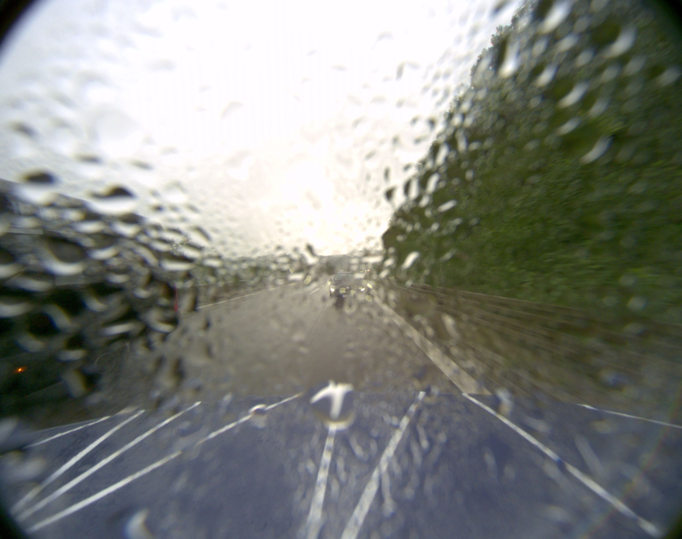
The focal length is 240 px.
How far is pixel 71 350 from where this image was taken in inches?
115

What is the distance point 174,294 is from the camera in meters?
4.61

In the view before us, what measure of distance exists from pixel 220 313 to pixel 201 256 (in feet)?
60.9

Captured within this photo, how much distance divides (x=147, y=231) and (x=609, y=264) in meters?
8.57

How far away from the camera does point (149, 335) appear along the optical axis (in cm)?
406

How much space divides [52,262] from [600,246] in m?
8.60

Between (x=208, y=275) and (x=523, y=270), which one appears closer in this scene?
(x=523, y=270)

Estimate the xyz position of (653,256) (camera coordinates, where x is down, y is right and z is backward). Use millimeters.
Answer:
(-256, 5250, -4038)

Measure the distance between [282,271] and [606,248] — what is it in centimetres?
5499

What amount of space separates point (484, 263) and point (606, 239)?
486 cm

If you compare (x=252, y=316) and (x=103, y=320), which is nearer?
(x=103, y=320)

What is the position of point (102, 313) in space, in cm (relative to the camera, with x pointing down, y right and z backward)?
(55, -323, -323)

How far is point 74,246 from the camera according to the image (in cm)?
305

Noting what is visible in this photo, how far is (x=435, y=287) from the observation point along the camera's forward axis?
33.5ft

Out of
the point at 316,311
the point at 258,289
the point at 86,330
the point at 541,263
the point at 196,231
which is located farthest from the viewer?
the point at 196,231

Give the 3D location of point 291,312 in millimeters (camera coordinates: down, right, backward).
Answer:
(1617, -2039, -9706)

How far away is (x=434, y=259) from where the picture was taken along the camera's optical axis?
15068 mm

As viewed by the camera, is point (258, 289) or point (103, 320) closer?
point (103, 320)

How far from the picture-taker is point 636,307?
234 centimetres

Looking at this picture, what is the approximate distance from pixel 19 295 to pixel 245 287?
55.3 ft

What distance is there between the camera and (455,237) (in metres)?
13.1

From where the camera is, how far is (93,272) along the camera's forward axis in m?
3.21

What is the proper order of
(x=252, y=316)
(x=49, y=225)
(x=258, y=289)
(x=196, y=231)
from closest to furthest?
(x=49, y=225) < (x=252, y=316) < (x=258, y=289) < (x=196, y=231)
